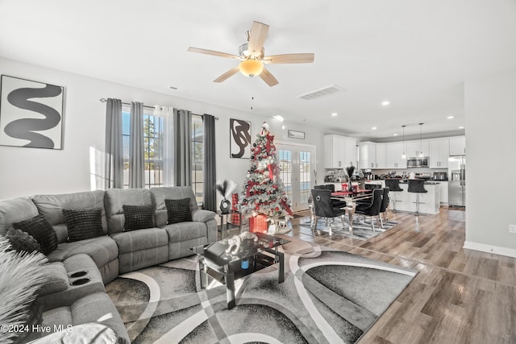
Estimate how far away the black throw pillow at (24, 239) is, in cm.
195.2
